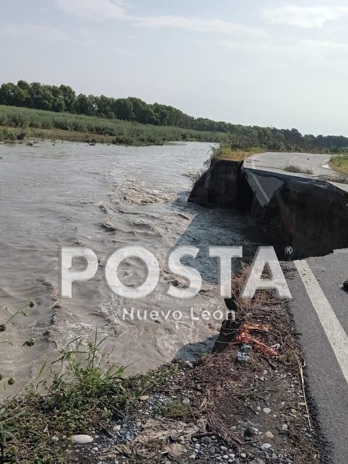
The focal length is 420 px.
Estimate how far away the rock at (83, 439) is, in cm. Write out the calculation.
Opposite edges: (70, 439), (93, 438)
Actual span ≈ 14.3 cm
Apparent span = √((93 - 70)² + (439 - 438)²) = 23 px
Distance = focal length · actual span / apparent span = 420 · 14.3 / 23 = 261.1 cm
